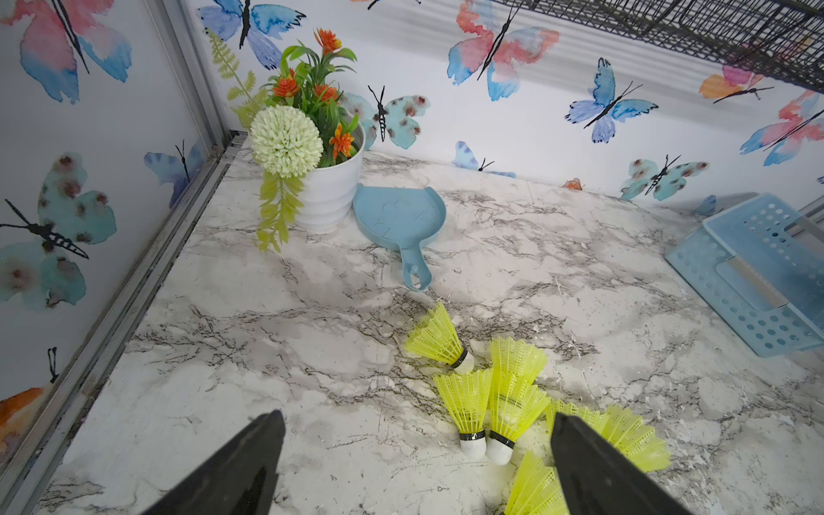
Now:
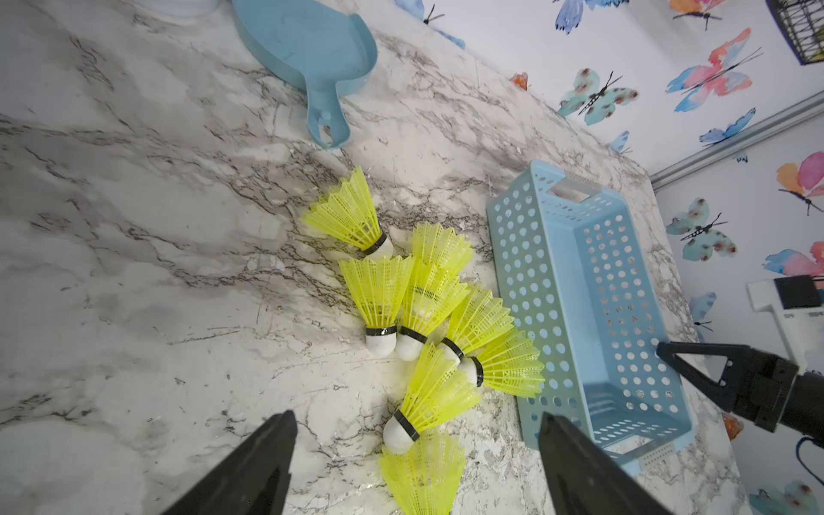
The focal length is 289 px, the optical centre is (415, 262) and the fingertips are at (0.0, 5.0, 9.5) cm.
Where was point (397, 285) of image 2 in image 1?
[480, 394]
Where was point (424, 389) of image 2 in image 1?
[524, 496]
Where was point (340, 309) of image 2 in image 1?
[437, 416]
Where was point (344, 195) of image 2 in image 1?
[431, 327]
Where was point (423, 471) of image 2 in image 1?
out of view
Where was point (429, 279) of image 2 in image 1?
[510, 387]
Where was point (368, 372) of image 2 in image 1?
[465, 475]
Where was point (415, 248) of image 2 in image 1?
[494, 358]
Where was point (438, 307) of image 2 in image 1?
[521, 413]
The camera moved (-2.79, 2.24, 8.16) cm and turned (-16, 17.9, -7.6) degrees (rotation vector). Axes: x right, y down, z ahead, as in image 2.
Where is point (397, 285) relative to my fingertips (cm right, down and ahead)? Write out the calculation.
Same point in image 1: (480, 394)
Lens distortion: small
Corrected for the turn = (480, 394) rotated by (16, -17.9, 7.6) degrees = (376, 305)
Shift in x = 376 - 397 = -21 px
Pixels from centre = 376 - 415 = -39 px
Depth = (focal length * move right - pixels from centre * move ahead) / shift = (289 * (-2.79) - (-39) * 8.16) / (-21) = (-806.31 - (-318.24)) / (-21) = -488.07 / (-21) = 23.2 cm
Right of the camera ≈ -1.4 cm
Down from the camera ≈ 1.7 cm
Offset = (right, down, depth) - fingertips = (-1.4, 1.7, 23.2) - (0.0, 5.0, 9.5) = (-1.4, -3.3, 13.7) cm
Between the fingers? no
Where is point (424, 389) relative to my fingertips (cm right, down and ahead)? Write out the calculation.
Same point in image 1: (524, 496)
Lens distortion: small, but non-square pixels can throw off triangulation
Depth ≈ 23.1 cm
Right of the camera ≈ 0.7 cm
Down from the camera ≈ 9.5 cm
Offset = (right, down, depth) - fingertips = (0.7, 9.5, 23.1) - (0.0, 5.0, 9.5) = (0.7, 4.5, 13.6) cm
Between the fingers? no
